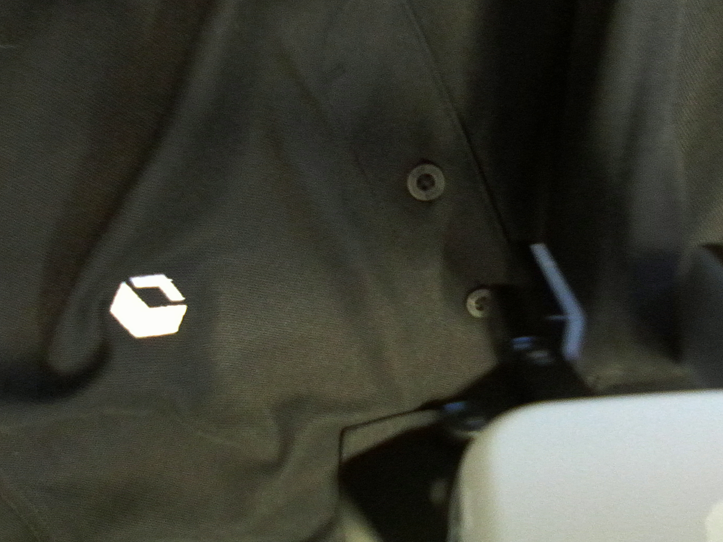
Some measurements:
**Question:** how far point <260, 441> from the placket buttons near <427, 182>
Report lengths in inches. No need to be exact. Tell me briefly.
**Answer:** Just about 4 inches.

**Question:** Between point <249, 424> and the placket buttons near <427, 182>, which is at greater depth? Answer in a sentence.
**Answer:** Point <249, 424> is deeper.

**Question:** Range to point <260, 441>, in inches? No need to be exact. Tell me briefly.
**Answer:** About 8 inches from the camera.

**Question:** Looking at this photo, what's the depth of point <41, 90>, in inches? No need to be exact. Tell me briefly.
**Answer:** Roughly 6 inches from the viewpoint.

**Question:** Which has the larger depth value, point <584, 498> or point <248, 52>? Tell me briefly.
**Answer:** Looks like point <248, 52>.

